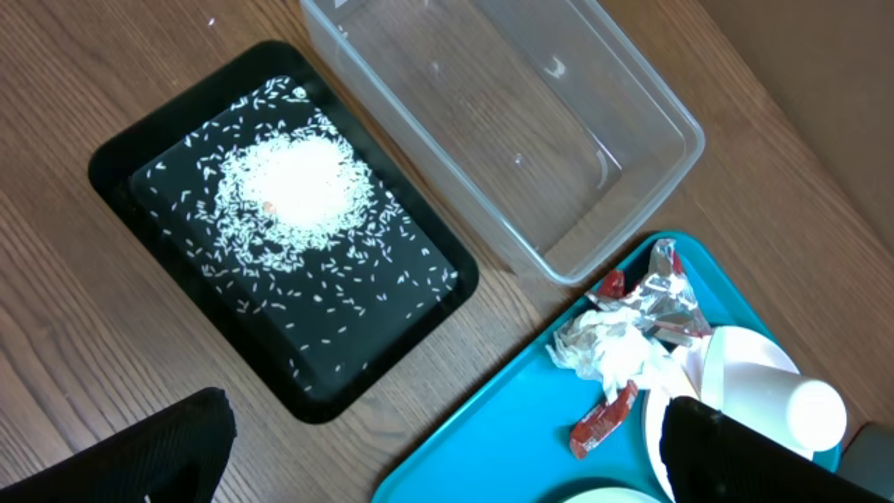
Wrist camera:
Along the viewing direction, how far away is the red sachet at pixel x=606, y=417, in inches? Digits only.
16.1
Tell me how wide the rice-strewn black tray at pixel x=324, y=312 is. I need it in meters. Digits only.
0.276
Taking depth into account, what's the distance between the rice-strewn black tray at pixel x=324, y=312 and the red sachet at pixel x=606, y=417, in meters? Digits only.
0.268
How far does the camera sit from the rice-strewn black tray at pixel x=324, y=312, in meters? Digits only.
0.388
